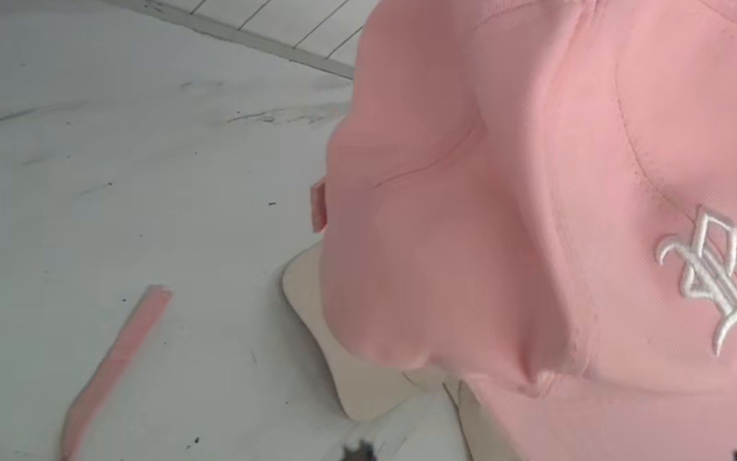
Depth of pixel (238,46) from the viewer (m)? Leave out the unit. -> 0.731
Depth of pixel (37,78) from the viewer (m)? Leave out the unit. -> 0.559
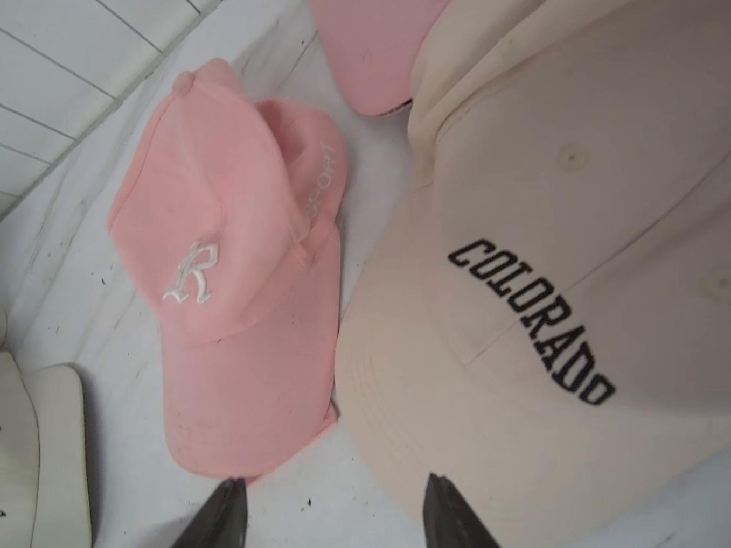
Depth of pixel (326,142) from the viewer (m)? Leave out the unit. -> 0.221
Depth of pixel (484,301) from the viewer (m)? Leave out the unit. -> 0.164
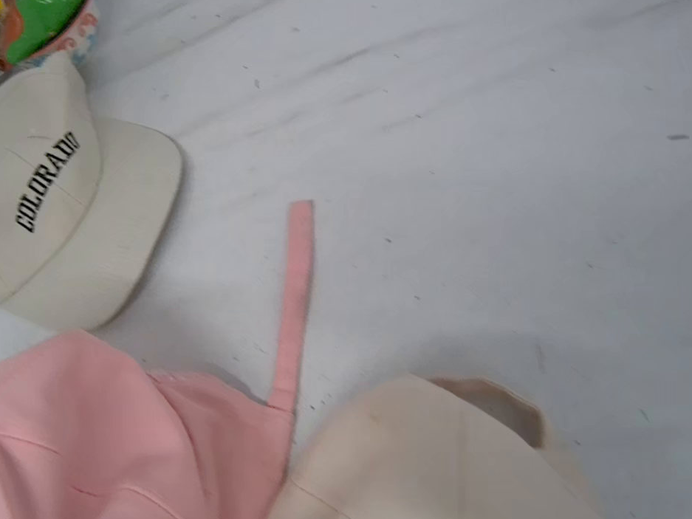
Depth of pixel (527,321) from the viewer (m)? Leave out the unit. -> 0.319
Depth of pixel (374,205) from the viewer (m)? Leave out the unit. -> 0.361
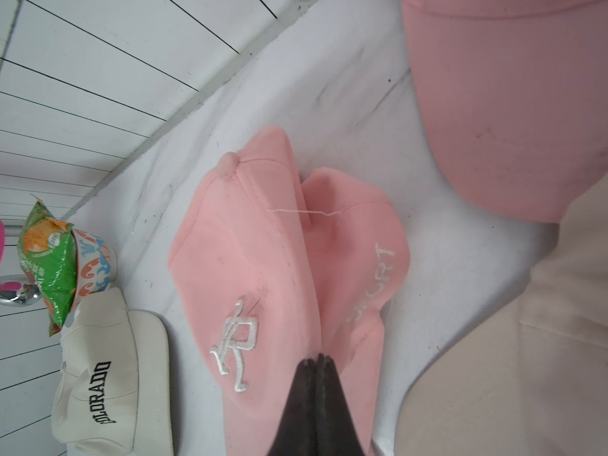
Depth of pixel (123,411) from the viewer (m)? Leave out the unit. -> 0.319
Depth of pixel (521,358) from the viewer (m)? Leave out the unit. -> 0.125
